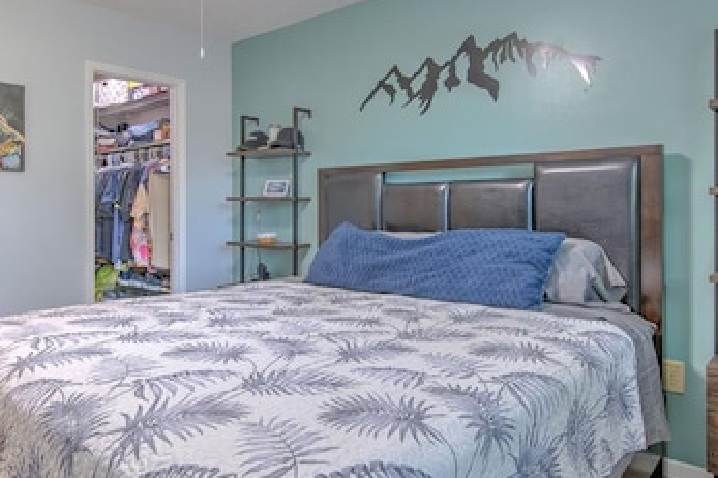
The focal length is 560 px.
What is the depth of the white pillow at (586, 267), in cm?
239.5
